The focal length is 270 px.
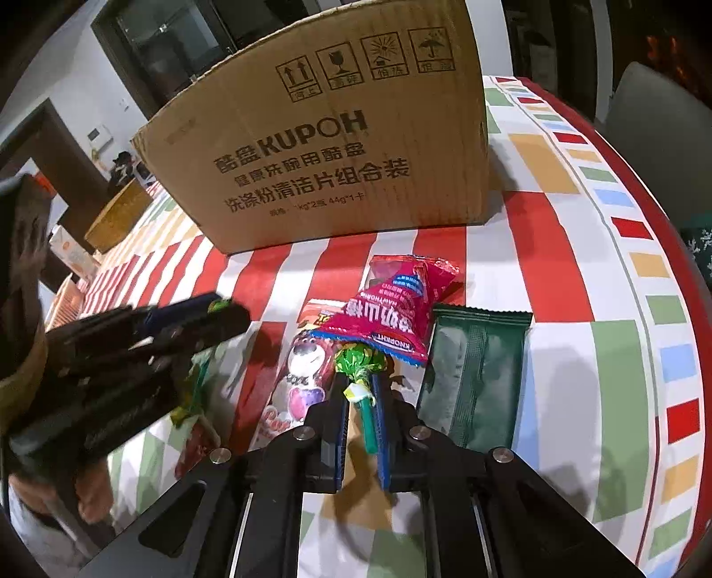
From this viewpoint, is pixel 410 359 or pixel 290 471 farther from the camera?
pixel 410 359

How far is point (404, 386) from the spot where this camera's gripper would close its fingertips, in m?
0.023

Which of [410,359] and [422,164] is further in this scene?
[422,164]

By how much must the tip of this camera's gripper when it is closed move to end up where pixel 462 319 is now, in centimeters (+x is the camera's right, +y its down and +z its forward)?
(5.1, -3.0, 0.3)

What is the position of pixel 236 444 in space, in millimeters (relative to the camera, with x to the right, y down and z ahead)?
(-76, 86, 143)

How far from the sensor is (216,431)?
151 millimetres

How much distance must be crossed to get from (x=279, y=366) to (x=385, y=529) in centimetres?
11.3

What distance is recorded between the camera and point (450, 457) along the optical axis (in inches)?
2.55

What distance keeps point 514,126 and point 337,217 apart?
252mm

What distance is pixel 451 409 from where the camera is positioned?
0.370ft

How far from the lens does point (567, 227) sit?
0.149 m

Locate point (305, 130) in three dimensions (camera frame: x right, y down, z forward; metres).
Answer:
(-0.029, -0.096, 0.125)

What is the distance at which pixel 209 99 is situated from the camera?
0.104m

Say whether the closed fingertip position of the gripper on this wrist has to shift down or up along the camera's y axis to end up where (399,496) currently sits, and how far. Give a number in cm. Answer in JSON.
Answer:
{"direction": "down", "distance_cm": 5.3}

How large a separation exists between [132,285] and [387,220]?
1.288 feet

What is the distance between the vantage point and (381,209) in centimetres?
17.3

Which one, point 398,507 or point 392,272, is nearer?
point 398,507

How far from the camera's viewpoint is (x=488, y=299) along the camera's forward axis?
0.144 m

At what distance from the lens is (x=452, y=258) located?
6.53 inches

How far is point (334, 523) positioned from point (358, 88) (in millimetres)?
213

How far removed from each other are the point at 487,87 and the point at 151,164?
503 mm

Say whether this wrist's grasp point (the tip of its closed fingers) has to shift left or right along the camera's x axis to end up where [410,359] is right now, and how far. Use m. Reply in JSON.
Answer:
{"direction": "right", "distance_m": 0.020}

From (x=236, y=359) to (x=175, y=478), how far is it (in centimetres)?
11.0

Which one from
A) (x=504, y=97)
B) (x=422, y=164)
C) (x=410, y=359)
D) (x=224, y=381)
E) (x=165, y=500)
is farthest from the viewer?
(x=504, y=97)

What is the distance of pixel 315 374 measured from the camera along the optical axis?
0.451ft

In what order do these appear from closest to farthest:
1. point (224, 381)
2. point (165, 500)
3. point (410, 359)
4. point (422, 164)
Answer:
point (165, 500) < point (410, 359) < point (422, 164) < point (224, 381)

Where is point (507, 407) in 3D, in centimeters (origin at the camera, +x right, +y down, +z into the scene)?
(6.6, 4.5, 10.5)
